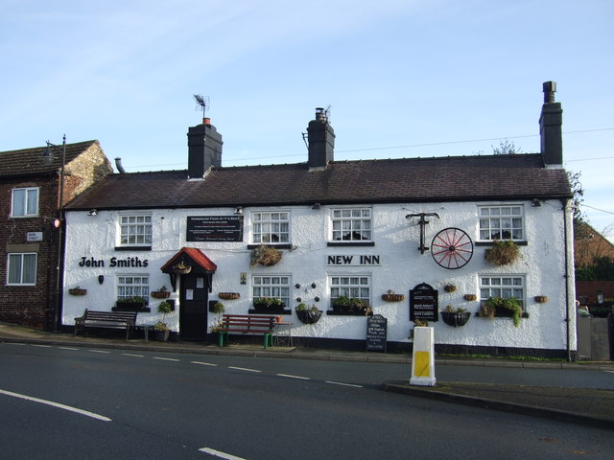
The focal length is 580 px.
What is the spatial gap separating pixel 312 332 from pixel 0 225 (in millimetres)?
12946

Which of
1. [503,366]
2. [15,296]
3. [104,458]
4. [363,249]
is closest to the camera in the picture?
[104,458]

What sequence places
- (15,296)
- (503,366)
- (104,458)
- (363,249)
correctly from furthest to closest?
(15,296) → (363,249) → (503,366) → (104,458)

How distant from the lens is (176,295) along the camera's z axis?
63.8 feet

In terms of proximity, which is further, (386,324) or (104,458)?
(386,324)

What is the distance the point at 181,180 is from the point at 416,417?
15.5m

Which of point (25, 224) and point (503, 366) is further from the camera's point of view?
point (25, 224)

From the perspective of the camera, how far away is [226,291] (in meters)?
19.1

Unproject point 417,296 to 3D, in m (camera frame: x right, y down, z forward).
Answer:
(3.29, 1.98, 17.25)

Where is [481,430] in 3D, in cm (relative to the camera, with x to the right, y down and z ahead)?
(227, 263, 758)

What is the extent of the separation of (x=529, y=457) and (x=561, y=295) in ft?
36.5

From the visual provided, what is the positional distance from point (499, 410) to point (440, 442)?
98.0 inches

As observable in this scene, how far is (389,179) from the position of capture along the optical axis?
756 inches

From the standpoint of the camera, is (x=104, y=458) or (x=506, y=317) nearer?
(x=104, y=458)

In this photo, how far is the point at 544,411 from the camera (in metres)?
8.55

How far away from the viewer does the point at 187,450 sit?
635 centimetres

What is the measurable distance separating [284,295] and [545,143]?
31.5 ft

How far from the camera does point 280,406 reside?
8844 mm

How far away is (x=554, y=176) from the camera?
57.9 feet

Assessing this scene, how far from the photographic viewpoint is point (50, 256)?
21.1 meters

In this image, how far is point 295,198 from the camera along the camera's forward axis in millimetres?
19000

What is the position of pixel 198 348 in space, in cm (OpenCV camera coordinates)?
(-332, 362, 1770)

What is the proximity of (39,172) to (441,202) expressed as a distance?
14.6 meters
